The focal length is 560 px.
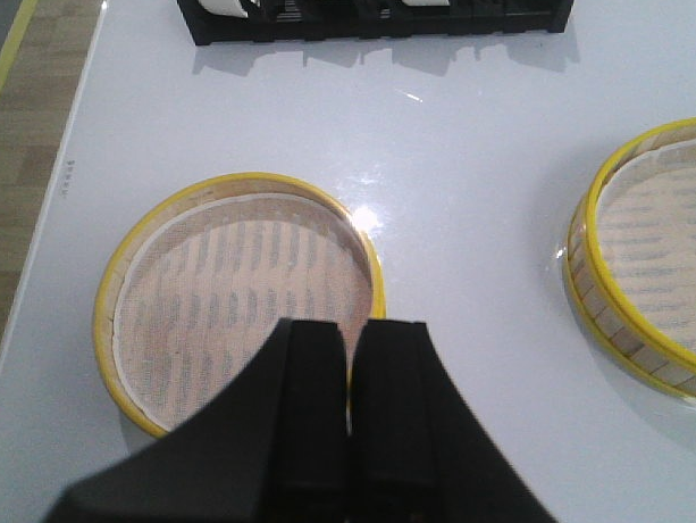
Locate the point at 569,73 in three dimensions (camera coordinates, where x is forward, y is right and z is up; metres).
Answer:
(0.559, 0.225, 0.191)

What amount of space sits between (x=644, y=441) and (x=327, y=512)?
41.7 cm

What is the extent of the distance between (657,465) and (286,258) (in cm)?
32.0

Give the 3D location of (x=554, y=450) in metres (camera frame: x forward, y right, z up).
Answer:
(0.419, 0.152, -0.139)

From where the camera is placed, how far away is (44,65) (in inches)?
68.51

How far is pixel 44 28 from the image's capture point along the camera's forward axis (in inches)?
71.37

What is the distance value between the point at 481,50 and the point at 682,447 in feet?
1.343

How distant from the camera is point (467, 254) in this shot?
1.610ft

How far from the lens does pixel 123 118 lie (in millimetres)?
591

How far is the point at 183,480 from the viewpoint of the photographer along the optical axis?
6.8 centimetres

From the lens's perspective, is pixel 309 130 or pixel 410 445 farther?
pixel 309 130

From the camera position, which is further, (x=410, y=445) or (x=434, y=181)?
(x=434, y=181)

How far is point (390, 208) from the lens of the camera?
519 millimetres

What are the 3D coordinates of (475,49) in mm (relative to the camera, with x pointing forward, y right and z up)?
(585, 135, 225)

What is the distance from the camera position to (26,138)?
5.306 feet

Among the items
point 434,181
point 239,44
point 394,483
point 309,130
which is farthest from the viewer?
point 239,44

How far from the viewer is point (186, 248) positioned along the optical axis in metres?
0.495

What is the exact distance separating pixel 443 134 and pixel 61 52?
1.664m

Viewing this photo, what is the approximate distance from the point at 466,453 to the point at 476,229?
436mm

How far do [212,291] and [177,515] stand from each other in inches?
16.67

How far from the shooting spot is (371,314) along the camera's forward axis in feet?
1.376

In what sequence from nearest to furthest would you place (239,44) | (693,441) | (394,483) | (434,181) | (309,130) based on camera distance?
(394,483), (693,441), (434,181), (309,130), (239,44)

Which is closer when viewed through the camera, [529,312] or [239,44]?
[529,312]
